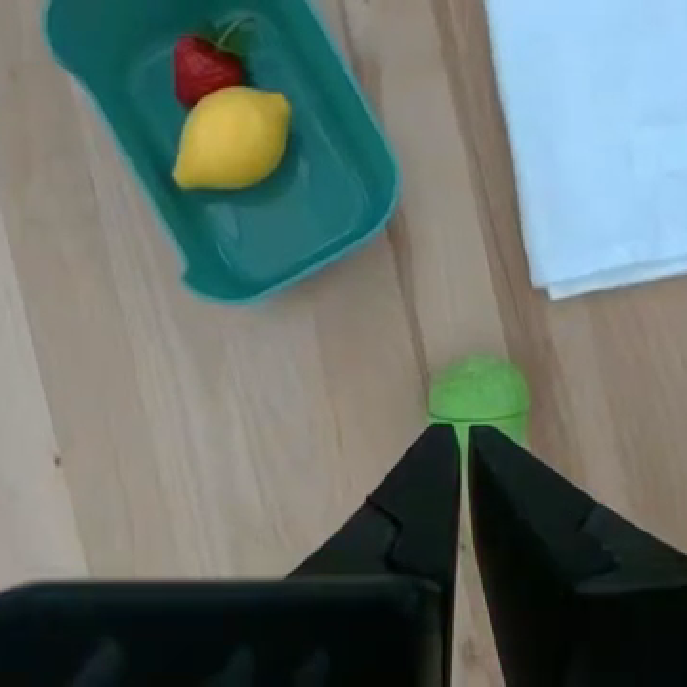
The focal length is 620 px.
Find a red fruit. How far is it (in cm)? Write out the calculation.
Location: (208, 69)
Opposite edges: (174, 71), (243, 71)
Apparent size = 243 - 174 = 69 px
True size ≈ 3.1 cm
Depth = focal length · true size / apparent size = 620 · 3.1 / 69 = 27.9 cm
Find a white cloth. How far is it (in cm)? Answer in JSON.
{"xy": [611, 69], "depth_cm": 30.8}
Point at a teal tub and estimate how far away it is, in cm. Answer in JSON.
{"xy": [260, 235], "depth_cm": 30.9}
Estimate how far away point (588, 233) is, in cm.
30.4
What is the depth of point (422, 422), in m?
0.318
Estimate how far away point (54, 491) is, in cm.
30.8
